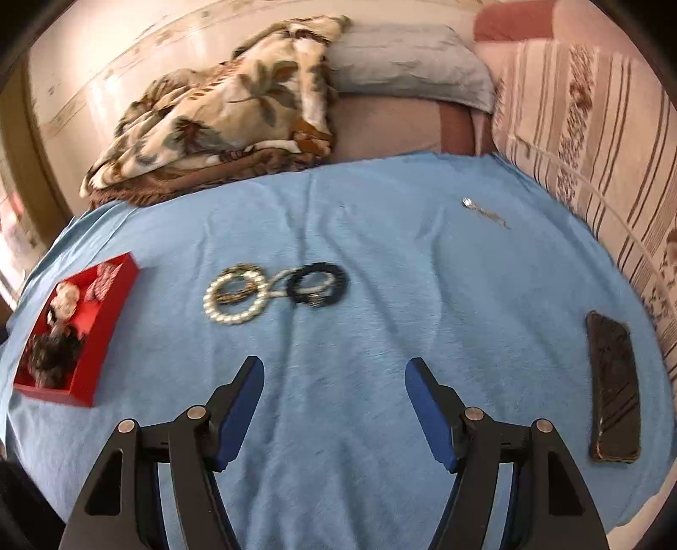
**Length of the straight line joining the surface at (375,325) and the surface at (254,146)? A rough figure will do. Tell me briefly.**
About 18 inches, straight-line.

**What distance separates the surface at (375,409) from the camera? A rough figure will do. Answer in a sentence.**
I'd estimate 7 inches.

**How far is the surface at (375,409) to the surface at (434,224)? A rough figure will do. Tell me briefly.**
About 10 inches.

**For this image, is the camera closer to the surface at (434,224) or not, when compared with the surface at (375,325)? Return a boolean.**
False

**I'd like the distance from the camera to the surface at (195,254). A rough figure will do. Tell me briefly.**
Around 13 inches.

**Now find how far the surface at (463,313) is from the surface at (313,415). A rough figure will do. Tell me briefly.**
About 6 inches.

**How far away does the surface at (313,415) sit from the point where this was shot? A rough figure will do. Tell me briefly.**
7 inches, roughly.

